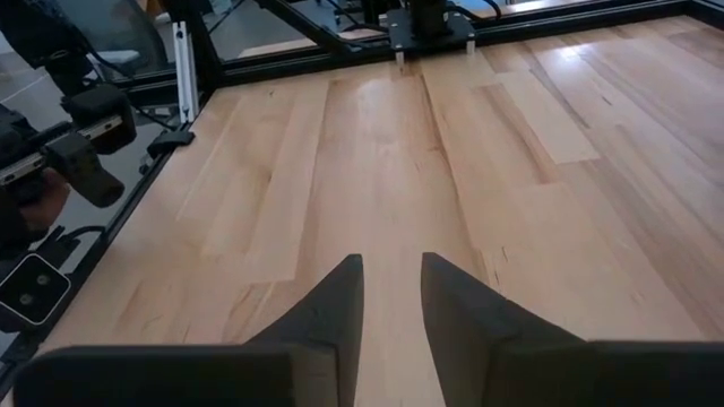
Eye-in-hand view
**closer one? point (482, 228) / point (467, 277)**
point (467, 277)

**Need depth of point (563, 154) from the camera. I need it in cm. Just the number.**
34.1

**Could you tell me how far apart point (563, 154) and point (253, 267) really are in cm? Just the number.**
29.7

